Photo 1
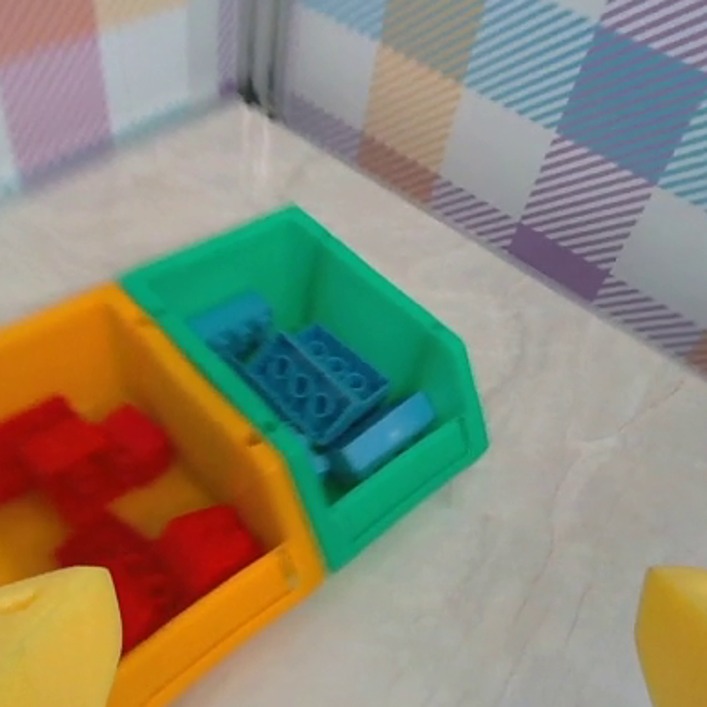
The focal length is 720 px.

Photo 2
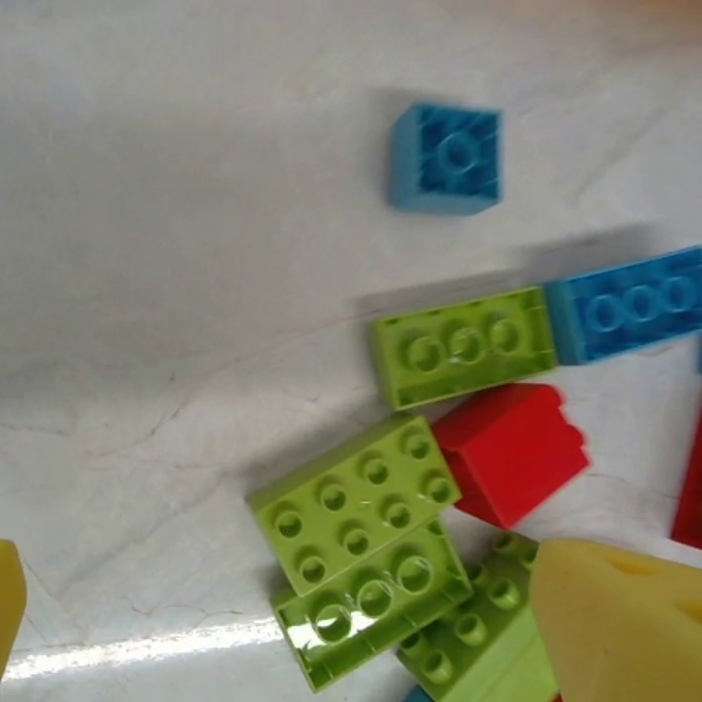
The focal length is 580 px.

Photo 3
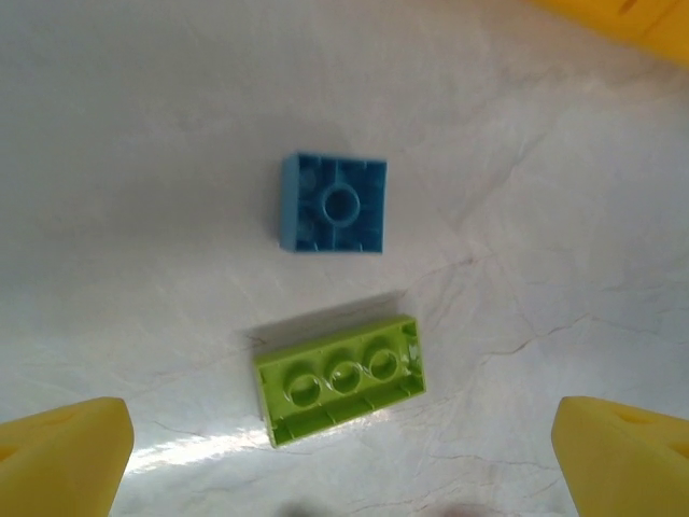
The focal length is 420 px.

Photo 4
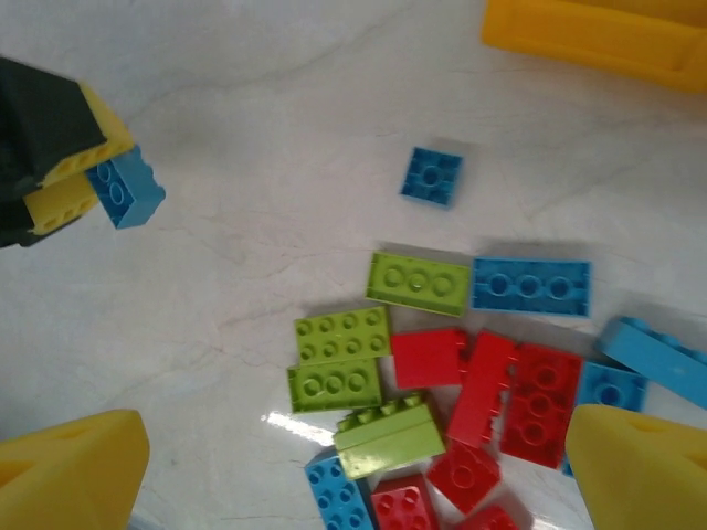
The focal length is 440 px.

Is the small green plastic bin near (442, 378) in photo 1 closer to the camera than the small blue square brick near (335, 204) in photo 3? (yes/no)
No
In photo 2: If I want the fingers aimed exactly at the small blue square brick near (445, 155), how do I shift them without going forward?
Right 2.3 inches; up 1.9 inches
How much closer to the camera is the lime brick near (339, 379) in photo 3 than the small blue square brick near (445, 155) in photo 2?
1.3 inches
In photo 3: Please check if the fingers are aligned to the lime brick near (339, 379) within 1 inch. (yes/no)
No
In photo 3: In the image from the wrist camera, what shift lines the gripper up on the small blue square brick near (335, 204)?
Left 0.1 inches; up 1.0 inches
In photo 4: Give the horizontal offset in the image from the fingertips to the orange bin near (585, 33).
Right 4.9 inches
